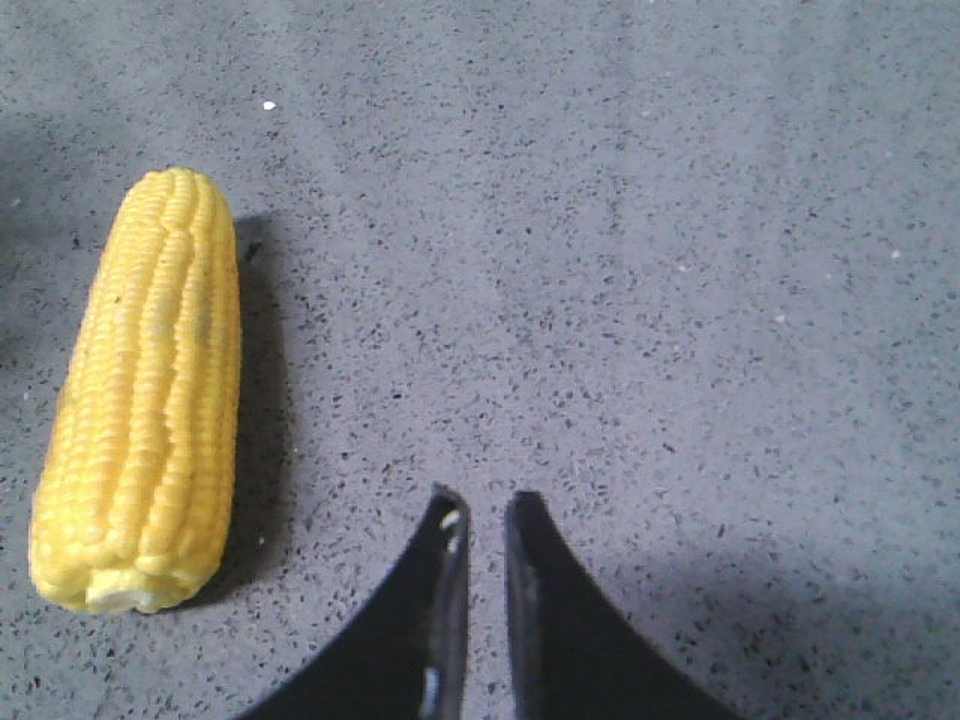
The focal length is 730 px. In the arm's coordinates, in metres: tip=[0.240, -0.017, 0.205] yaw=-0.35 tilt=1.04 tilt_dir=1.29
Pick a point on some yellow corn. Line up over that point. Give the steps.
Yellow corn: pixel (135, 494)
Where the gripper would land: (536, 691)
Offset right in the image: about -0.092 m
Offset up in the image: about 0.040 m
Image right, in the arm's axes = (cos(yaw), sin(yaw)) = (cos(-0.35), sin(-0.35)) = (0.939, -0.343)
Image up, in the arm's axes = (-sin(yaw), cos(yaw)) = (0.343, 0.939)
Move = offset right * image right + offset up * image up = -0.092 * (0.939, -0.343) + 0.040 * (0.343, 0.939) = (-0.073, 0.069) m
Goal = tip + move = (0.240, -0.017) + (-0.073, 0.069) = (0.167, 0.052) m
Length of the move = sqrt((-0.073)^2 + 0.069^2) = 0.100 m
Already lined up (within 0.02 m)? 0.100 >= 0.02, so no
